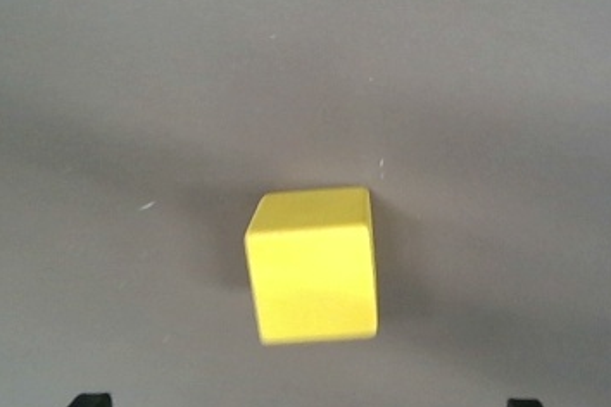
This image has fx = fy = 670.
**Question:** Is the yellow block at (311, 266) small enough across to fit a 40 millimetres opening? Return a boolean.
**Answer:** false

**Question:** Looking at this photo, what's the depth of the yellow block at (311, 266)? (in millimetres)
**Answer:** The yellow block at (311, 266) sits about 266 millimetres away.

